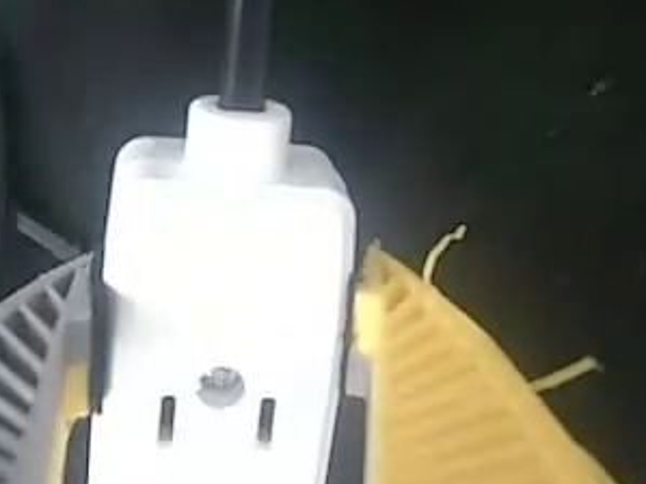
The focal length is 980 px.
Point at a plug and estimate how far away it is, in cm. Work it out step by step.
Position in the image: (227, 260)
Edge pixels: (111, 315), (342, 332)
Size in the image = √((342 - 111)² + (332 - 315)²) = 232 px
True size ≈ 2.9 cm
Distance = focal length · true size / size in the image = 980 · 2.9 / 232 = 12.2 cm
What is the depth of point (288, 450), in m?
0.126
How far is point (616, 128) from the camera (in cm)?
16.3
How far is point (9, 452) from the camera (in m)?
0.093
